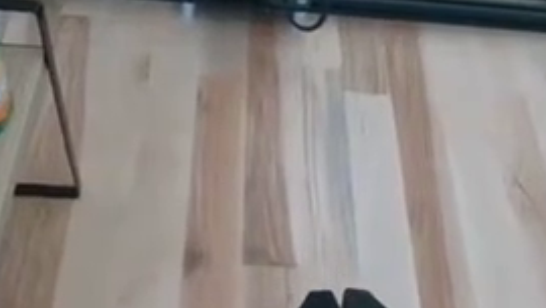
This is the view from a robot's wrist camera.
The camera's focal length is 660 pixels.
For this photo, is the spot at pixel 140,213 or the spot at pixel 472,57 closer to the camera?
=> spot at pixel 140,213
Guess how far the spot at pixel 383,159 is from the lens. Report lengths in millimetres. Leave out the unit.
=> 570
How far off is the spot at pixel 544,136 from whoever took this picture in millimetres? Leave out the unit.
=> 609
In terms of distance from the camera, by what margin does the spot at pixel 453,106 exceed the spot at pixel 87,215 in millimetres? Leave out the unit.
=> 120
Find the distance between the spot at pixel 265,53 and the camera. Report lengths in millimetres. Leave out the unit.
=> 637
